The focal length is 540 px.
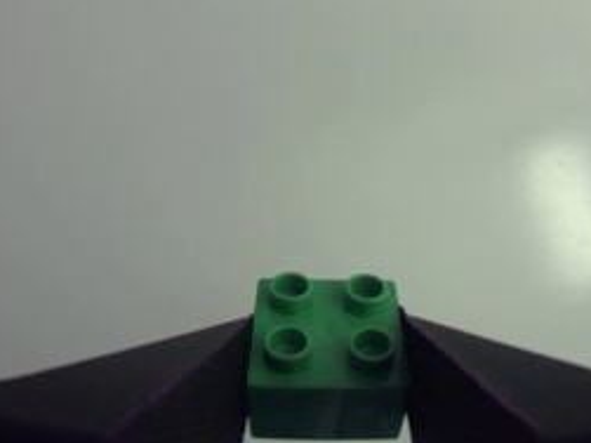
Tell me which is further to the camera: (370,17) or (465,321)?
(370,17)

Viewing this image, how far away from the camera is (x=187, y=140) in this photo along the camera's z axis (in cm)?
29.3

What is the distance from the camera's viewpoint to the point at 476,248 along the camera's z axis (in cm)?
30.5

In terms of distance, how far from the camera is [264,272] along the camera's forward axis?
28.7 cm

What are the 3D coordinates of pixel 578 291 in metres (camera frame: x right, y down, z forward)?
(0.182, 0.047, 0.310)

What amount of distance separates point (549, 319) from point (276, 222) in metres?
0.180

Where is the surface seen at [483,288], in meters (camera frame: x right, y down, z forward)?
(0.111, 0.041, 0.302)

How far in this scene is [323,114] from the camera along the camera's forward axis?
12.06 inches

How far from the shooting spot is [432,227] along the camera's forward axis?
304mm

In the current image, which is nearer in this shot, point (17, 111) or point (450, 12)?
point (17, 111)

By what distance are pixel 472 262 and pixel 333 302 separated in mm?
214

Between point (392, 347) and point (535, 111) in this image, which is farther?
point (535, 111)

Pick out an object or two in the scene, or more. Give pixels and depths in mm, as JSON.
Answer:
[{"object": "table", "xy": [563, 184], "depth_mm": 321}]

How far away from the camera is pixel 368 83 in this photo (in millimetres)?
314

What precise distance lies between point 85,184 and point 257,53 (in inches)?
4.98

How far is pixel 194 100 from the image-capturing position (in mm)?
298

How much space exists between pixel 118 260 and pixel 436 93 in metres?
0.213

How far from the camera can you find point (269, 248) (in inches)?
11.39
